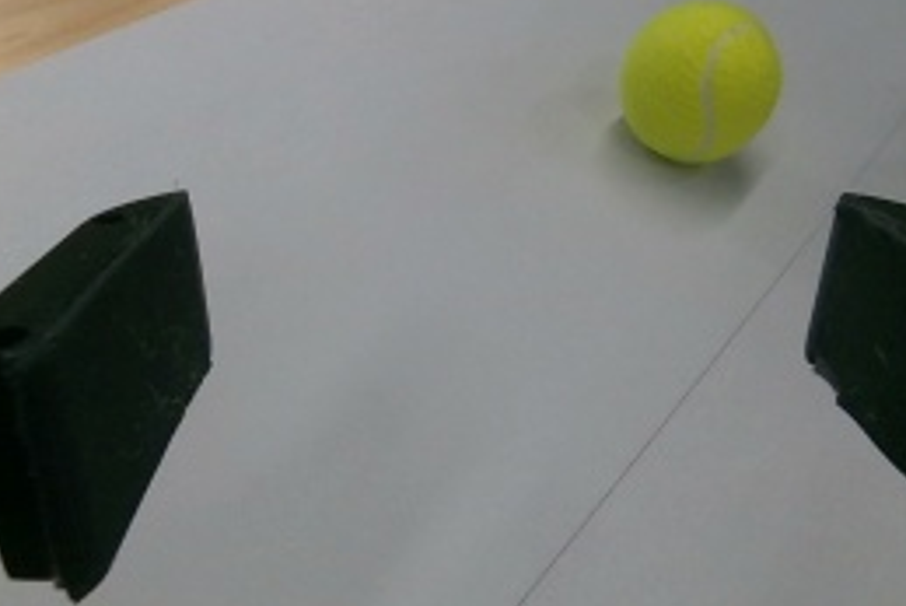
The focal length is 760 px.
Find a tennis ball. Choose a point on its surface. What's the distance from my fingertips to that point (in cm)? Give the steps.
Where the fingertips would meet: at (495, 268), depth ≈ 10.8 cm
Tennis ball: at (701, 64), depth ≈ 29.6 cm
Forward = object depth − fingertip depth = 29.6 − 10.8 = 18.8 cm
Right of the fingertips ≈ 8.9 cm
Down from the fingertips ≈ -8.8 cm
Straight-line distance = √(forward² + right² + down²) = √(18.8² + 8.9² + (-8.8)²) = 22.6 cm
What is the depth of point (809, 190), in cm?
34.1
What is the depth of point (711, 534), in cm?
22.8
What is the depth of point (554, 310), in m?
0.274
